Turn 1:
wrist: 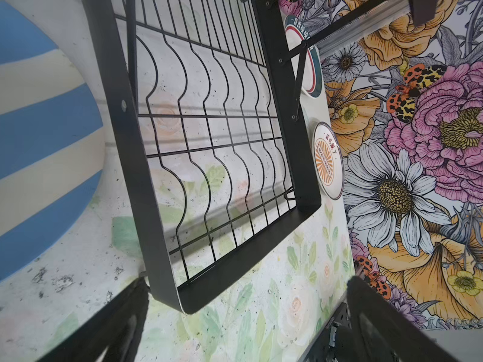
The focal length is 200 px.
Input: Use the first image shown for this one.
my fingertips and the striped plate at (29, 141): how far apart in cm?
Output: 18.6 centimetres
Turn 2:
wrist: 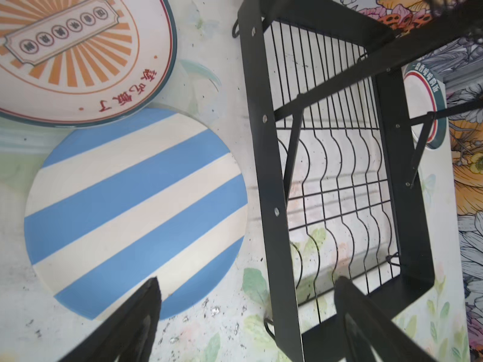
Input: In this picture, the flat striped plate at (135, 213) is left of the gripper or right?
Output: Left
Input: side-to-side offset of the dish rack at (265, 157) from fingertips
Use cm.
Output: Right: 2.0 centimetres
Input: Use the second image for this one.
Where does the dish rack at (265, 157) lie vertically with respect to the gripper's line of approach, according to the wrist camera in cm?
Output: Up: 0.2 centimetres
